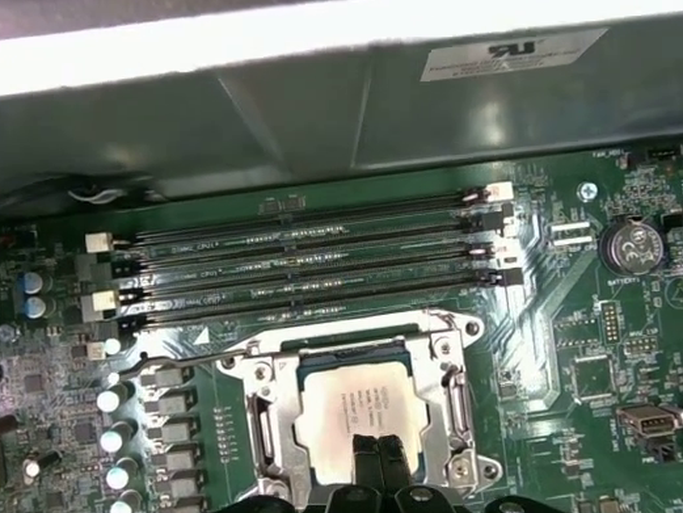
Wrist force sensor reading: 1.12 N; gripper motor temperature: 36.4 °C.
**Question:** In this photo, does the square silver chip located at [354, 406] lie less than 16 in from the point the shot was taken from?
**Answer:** yes

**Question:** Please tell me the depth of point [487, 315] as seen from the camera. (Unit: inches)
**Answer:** around 7.9 in

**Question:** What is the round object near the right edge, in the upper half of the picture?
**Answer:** It is a coin cell battery.

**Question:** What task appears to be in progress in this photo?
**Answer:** The gripper appears to be positioned to install or remove a computer processor.

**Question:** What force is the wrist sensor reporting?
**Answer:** The wrist sensor is reporting a force of 1.12 N.

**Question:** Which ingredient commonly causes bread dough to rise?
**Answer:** Yeast.

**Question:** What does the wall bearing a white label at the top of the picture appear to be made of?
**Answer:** It appears to be made of metal.

